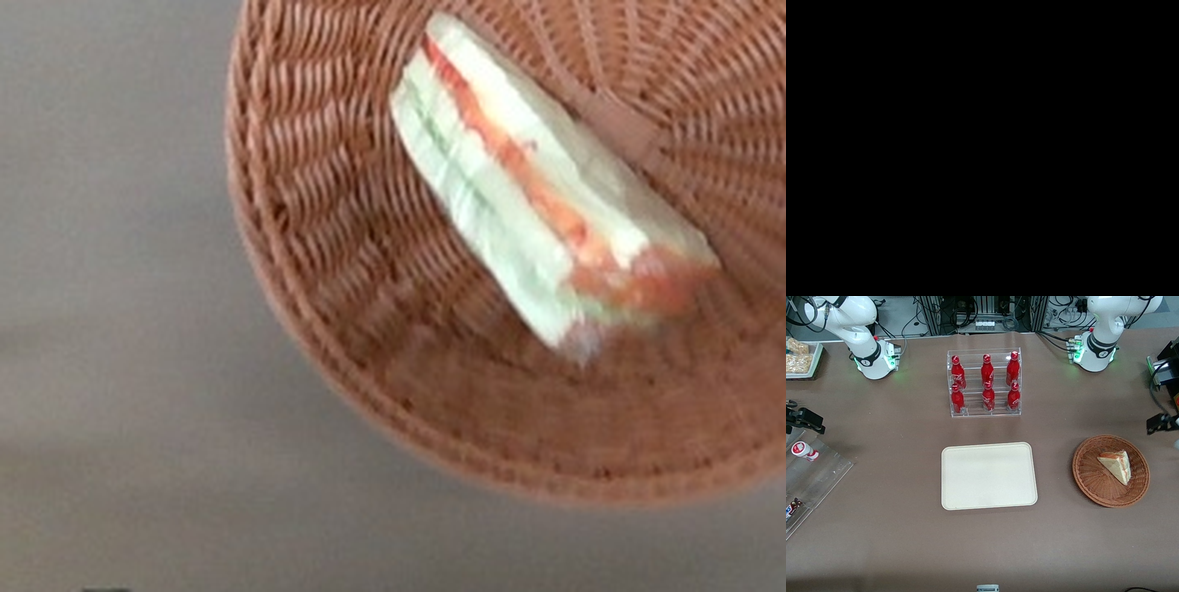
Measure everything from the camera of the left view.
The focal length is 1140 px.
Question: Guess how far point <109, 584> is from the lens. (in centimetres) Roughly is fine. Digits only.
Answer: 57

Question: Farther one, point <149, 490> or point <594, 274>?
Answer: point <149, 490>

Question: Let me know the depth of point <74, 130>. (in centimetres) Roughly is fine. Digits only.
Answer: 50

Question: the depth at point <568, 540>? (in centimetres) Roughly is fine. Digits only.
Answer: 53

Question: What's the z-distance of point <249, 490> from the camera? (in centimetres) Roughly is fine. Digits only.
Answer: 55

